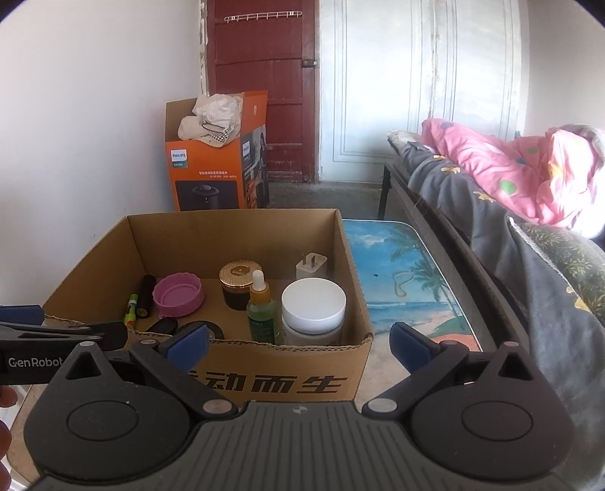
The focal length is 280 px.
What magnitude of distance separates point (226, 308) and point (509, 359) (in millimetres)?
336

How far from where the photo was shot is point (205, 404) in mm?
57

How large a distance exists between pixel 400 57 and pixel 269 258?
186.4cm

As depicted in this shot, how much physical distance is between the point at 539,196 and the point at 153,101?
63.39 inches

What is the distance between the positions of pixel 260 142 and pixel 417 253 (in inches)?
48.55

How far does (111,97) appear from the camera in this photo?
0.836 metres

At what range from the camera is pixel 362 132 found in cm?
180.9

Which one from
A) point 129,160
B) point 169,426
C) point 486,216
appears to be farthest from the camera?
point 129,160

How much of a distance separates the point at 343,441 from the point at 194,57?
2.097 m

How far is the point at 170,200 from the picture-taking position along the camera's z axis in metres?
1.465

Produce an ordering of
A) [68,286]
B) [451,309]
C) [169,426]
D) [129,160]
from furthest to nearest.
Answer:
1. [129,160]
2. [451,309]
3. [68,286]
4. [169,426]

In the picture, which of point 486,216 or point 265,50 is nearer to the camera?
point 486,216

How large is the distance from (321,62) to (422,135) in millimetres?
1081

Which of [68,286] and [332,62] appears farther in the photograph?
[332,62]

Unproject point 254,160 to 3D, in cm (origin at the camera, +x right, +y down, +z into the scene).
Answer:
(-23.9, -50.9, 140.7)

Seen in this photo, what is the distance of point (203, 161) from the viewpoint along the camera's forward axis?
1.238 metres

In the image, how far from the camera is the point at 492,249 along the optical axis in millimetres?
403

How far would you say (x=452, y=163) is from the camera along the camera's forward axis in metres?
0.730

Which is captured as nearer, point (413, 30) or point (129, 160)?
point (129, 160)

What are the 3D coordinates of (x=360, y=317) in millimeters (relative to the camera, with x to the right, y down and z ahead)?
(44, 44, 201)

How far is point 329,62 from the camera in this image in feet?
5.066

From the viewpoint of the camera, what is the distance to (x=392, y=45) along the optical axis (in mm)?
1420

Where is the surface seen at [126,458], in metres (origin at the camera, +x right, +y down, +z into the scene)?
(-0.032, 0.037, 0.035)
